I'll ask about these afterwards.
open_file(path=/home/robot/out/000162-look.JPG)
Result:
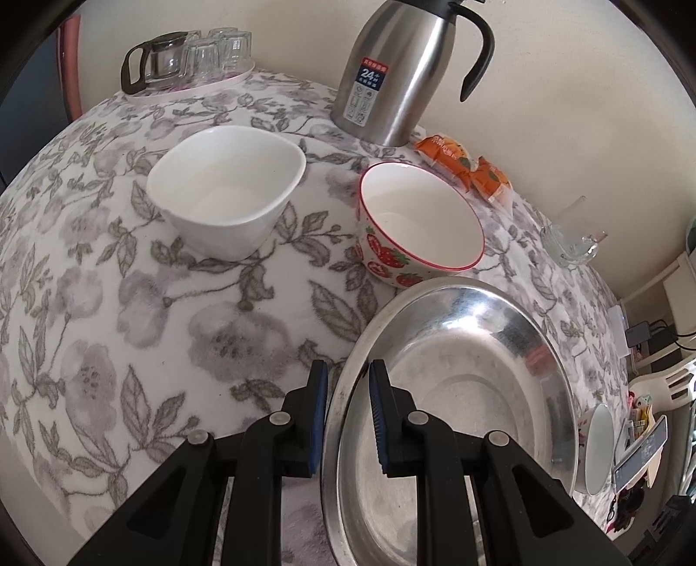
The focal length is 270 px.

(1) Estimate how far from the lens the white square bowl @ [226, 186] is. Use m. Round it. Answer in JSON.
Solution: {"value_m": 0.22}
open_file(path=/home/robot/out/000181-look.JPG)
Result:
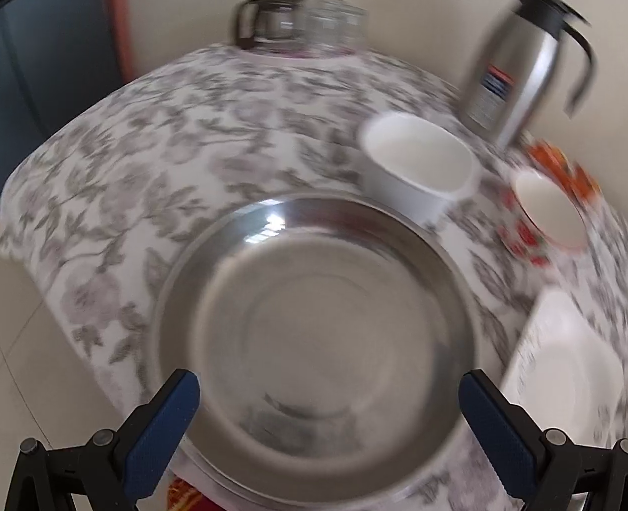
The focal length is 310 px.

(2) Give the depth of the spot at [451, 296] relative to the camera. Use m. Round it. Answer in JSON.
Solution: {"value_m": 0.22}
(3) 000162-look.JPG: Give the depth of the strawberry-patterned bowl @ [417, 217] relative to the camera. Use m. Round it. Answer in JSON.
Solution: {"value_m": 0.25}
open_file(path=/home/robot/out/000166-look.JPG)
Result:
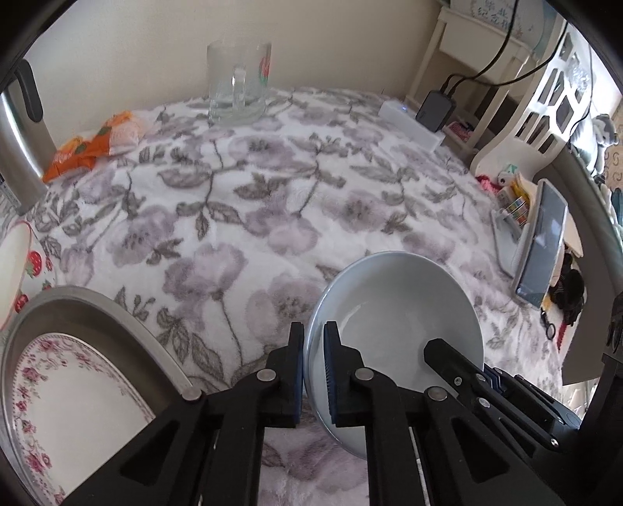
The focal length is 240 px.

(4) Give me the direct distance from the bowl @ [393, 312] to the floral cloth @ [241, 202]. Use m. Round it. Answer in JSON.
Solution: {"value_m": 0.16}
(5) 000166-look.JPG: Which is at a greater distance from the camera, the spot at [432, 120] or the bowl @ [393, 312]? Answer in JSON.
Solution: {"value": "spot at [432, 120]"}
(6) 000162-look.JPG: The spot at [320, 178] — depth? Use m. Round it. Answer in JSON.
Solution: {"value_m": 0.26}
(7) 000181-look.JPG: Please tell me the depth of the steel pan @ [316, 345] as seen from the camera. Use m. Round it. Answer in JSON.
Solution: {"value_m": 0.21}
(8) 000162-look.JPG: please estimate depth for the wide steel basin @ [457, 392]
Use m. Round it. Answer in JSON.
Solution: {"value_m": 0.17}
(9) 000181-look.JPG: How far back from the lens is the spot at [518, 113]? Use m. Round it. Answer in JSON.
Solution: {"value_m": 0.34}
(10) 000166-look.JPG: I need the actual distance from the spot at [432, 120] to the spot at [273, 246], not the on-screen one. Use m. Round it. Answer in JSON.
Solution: {"value_m": 0.32}
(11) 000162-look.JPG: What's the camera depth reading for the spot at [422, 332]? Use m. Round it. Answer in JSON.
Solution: {"value_m": 0.18}
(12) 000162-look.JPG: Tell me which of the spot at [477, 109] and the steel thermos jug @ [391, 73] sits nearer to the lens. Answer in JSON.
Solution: {"value": "steel thermos jug @ [391, 73]"}
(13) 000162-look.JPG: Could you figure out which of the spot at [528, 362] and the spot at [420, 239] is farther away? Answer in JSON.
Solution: {"value": "spot at [420, 239]"}
